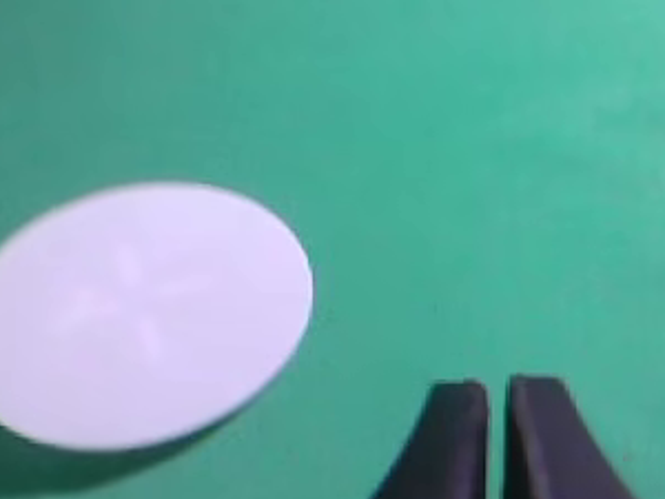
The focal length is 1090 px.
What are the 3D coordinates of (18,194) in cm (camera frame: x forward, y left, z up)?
(47.3, 12.7, 2.4)

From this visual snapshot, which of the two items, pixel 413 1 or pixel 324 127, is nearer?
pixel 324 127

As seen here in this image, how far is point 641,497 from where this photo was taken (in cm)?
31.2

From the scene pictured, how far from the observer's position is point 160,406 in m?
0.368

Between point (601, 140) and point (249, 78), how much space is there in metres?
0.168

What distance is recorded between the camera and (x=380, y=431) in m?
0.349

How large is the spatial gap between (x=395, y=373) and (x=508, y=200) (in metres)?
0.087

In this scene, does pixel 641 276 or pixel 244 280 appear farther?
pixel 244 280

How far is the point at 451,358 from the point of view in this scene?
14.26 inches

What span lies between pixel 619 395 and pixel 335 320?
0.337 ft

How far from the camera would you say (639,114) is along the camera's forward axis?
0.426m

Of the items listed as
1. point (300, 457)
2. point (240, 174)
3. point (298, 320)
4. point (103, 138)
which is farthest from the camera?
point (103, 138)

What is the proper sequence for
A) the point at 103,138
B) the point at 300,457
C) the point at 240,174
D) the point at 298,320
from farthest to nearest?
the point at 103,138
the point at 240,174
the point at 298,320
the point at 300,457

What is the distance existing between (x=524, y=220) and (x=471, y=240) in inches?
0.85

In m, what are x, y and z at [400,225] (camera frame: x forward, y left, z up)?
(0.412, -0.025, 0.009)

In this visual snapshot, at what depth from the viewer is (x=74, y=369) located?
15.10 inches

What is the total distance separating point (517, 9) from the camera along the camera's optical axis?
49.6 centimetres

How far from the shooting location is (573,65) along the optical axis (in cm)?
45.8

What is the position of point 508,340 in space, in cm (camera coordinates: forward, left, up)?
(36.2, -5.9, -3.1)

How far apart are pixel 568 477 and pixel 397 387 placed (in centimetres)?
26.7

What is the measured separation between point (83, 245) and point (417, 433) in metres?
0.334

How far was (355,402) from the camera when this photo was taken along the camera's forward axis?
0.358 m
